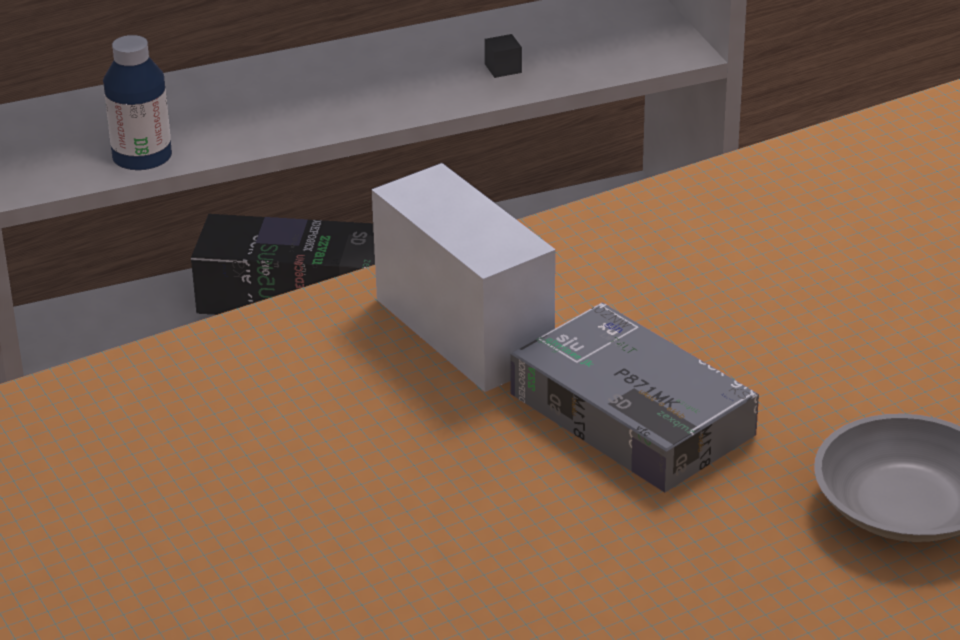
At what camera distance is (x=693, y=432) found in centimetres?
101.6

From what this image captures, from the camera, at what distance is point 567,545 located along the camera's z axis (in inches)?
39.17

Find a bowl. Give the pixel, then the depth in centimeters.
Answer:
(894, 475), 102.2 centimeters

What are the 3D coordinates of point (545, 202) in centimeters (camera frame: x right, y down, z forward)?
(6.7, -12.0, 249.1)

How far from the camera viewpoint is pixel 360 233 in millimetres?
2328

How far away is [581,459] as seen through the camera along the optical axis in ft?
3.41

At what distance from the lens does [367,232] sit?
2.33 metres

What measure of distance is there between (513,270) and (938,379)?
0.650 feet

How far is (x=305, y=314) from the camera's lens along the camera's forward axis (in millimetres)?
1131

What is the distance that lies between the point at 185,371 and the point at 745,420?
253 millimetres

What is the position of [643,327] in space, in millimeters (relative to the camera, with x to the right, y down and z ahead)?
(72, 3, 1078)

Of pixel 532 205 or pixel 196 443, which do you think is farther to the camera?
pixel 532 205

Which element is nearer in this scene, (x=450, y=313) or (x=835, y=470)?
(x=835, y=470)

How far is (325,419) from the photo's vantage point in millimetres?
1066

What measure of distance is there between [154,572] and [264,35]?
1889 millimetres

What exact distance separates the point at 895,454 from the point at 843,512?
0.195 feet

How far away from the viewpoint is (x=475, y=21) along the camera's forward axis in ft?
7.69

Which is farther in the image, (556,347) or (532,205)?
(532,205)
